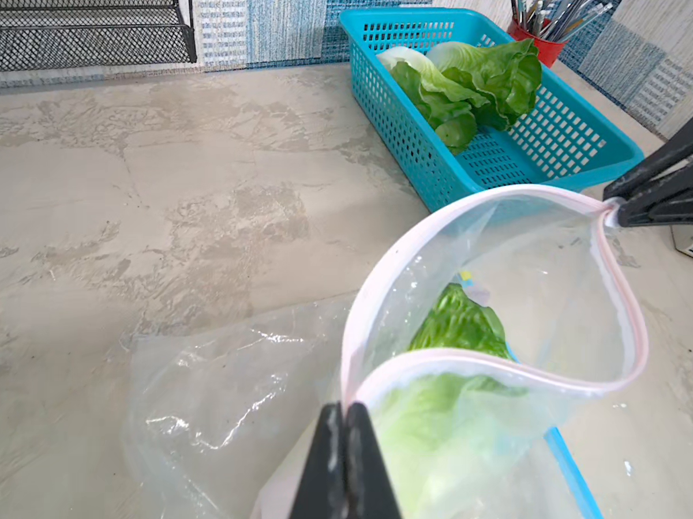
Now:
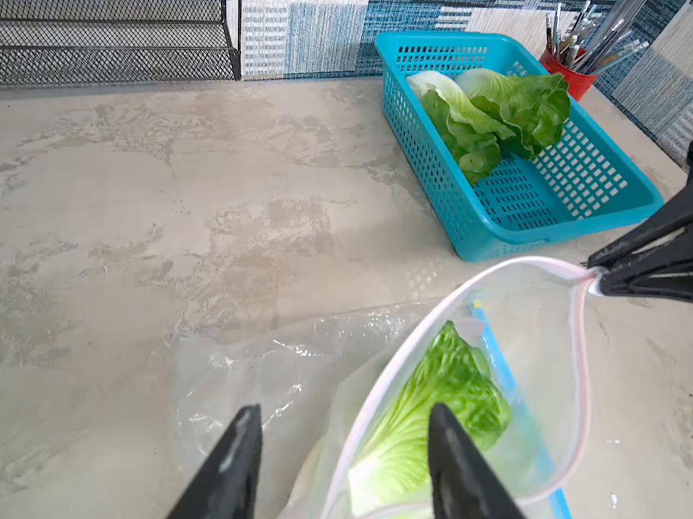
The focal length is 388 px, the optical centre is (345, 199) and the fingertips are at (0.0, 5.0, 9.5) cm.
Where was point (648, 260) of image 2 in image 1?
[669, 185]
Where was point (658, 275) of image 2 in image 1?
[679, 201]
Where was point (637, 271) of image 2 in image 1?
[658, 197]
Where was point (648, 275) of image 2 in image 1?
[669, 201]
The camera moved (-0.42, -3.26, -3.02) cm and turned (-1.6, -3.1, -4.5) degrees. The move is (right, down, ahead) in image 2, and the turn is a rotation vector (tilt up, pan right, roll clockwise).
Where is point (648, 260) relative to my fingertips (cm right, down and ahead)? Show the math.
Match in image 1: (669, 185)
Lens distortion: small, but non-square pixels can throw off triangulation
Estimated depth: about 21.4 cm
Right of the camera: about 16.8 cm
Down from the camera: about 3.1 cm
From the fingertips = (right, down, depth) - fingertips = (16.8, 3.1, 21.4) - (0.0, 5.0, 9.5) = (16.8, -1.9, 11.9) cm
Is that point where the fingertips would close? no
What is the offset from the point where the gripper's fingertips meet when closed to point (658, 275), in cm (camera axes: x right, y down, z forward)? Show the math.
Match in image 1: (679, 201)
Lens distortion: small, but non-square pixels can throw off triangulation
Estimated depth: about 22.1 cm
Right of the camera: about 17.9 cm
Down from the camera: about 4.1 cm
From the fingertips = (right, down, depth) - fingertips = (17.9, 4.1, 22.1) - (0.0, 5.0, 9.5) = (17.9, -0.9, 12.6) cm
Is that point where the fingertips would close? no
